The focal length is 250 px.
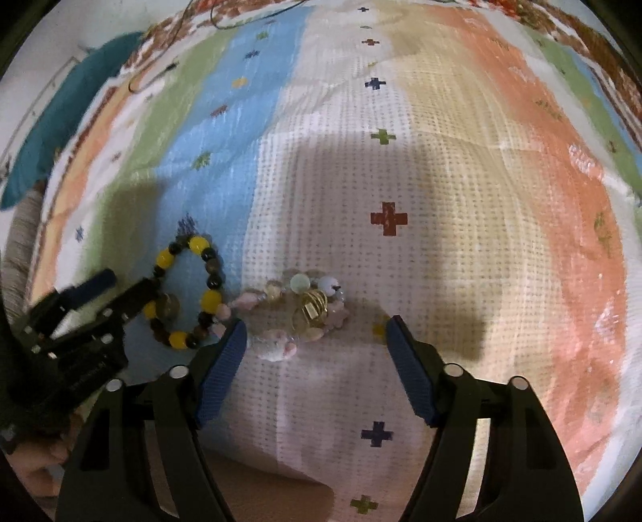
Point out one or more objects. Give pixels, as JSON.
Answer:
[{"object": "pale pink bracelet", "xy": [289, 317]}, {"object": "gold ring", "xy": [311, 311]}]

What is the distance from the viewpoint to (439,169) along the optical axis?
12.6 centimetres

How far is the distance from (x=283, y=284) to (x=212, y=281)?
0.144ft

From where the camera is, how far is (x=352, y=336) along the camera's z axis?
0.115 m

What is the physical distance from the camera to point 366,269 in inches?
4.80

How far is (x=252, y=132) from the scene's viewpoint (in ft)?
0.539

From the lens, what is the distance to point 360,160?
0.449 ft

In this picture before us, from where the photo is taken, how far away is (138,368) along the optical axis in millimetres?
136

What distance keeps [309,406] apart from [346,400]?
0.75 inches

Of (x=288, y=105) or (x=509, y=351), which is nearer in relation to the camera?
(x=509, y=351)

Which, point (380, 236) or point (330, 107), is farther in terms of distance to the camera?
point (330, 107)

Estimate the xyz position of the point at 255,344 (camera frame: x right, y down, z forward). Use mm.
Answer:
(-35, 44, 124)

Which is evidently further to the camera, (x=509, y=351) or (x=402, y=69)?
(x=402, y=69)

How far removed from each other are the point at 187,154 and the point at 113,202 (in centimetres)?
10.5

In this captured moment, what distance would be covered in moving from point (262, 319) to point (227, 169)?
0.108 meters

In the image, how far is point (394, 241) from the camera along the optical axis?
0.400 ft

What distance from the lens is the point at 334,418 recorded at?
10.6cm

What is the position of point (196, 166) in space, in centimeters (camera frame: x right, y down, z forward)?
(-10.0, -7.7, 16.9)
